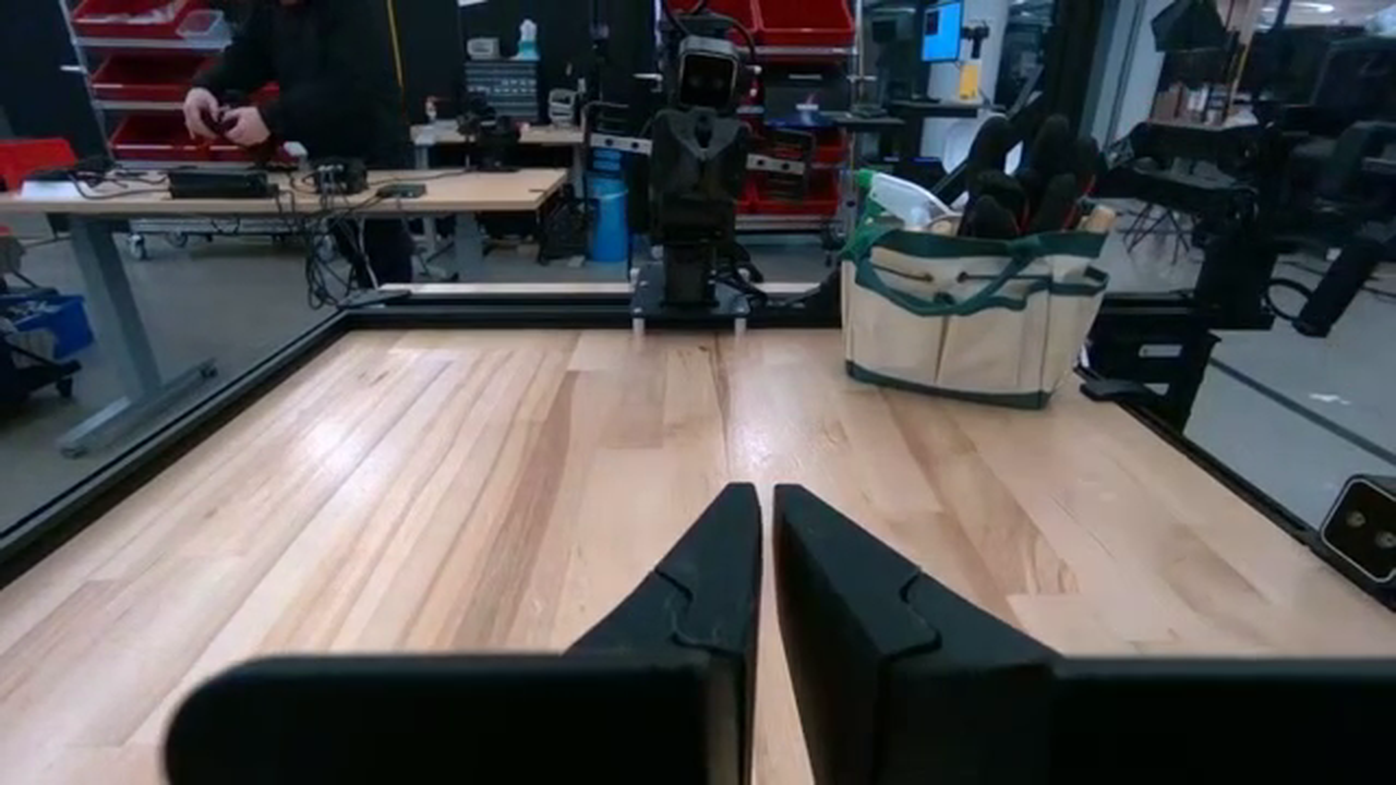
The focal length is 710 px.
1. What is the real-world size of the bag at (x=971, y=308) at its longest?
196 mm
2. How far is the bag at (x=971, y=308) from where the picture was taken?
536 mm
